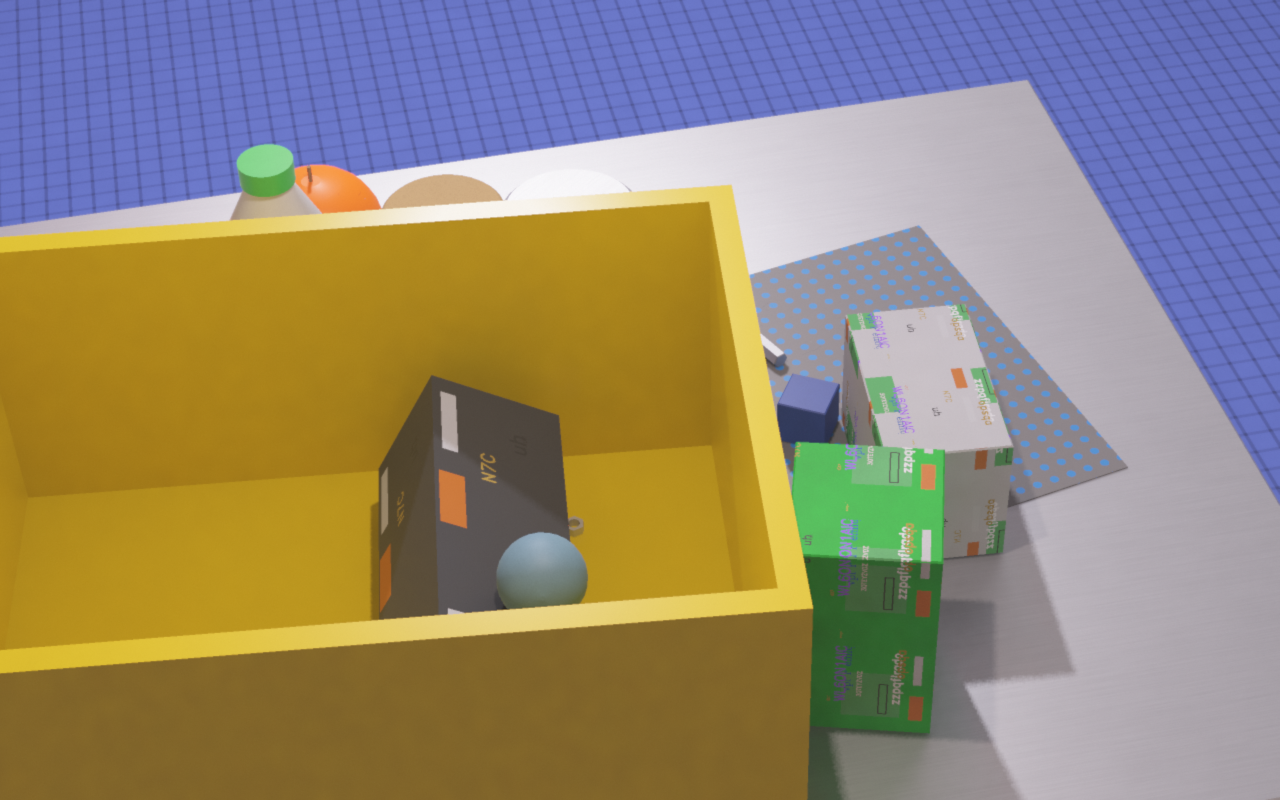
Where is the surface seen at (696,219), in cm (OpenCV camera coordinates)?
(2.9, -9.2, 123.3)

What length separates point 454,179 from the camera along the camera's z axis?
1311 millimetres

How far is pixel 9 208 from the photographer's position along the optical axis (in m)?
2.708

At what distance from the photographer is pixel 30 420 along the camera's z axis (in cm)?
128.3

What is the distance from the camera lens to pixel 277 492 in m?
1.317

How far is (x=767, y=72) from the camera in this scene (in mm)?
2872

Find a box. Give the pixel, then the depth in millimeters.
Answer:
[933,406], 1245 millimeters

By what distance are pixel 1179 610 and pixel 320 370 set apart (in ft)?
1.517

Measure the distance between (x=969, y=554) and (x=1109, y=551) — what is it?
0.074 m

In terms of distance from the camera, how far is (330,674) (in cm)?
101.3

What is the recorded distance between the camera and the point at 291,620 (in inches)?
49.00

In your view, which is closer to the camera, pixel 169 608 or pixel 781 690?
pixel 781 690

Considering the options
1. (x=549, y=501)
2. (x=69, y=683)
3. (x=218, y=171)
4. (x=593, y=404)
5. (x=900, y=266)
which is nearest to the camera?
(x=69, y=683)

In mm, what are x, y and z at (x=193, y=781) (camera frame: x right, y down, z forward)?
(-193, 165, 1050)

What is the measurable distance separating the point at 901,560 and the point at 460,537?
212mm

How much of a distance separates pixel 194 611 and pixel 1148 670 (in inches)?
19.14

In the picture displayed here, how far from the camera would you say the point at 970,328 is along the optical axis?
1.291 metres

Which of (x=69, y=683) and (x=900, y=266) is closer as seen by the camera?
(x=69, y=683)

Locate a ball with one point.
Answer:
(541, 573)
